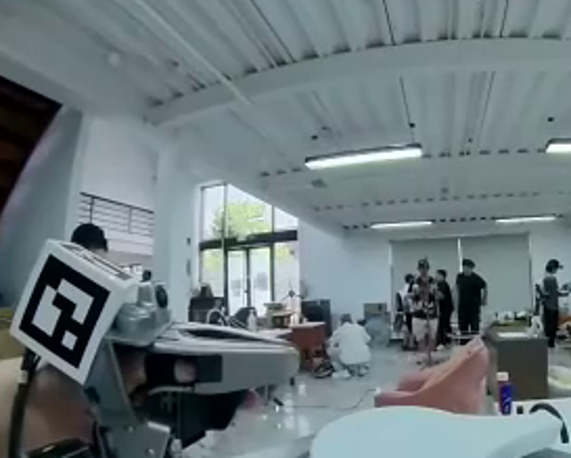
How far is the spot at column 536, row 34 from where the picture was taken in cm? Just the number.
152

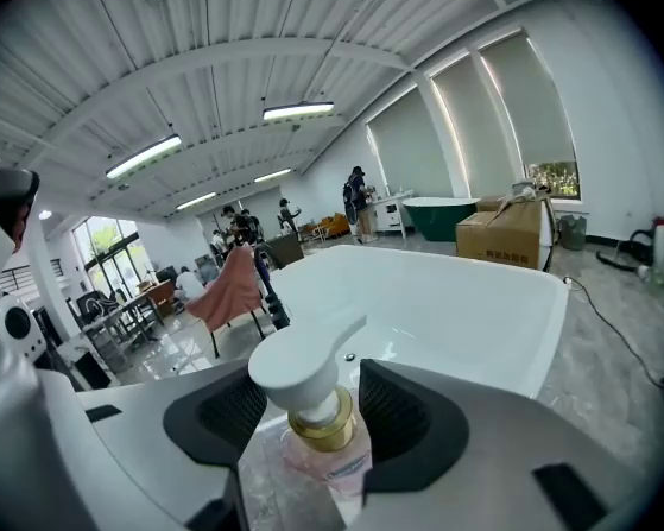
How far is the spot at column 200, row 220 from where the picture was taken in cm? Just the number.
438

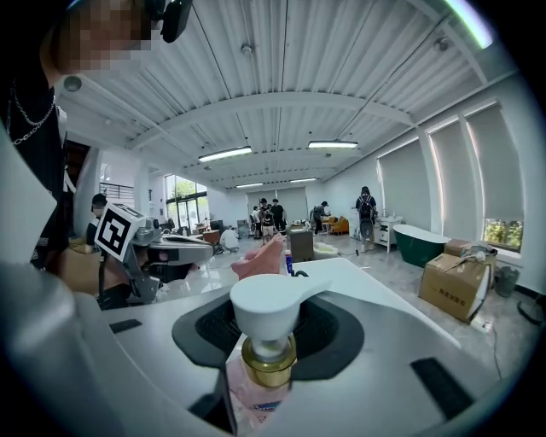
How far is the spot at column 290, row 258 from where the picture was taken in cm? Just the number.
128

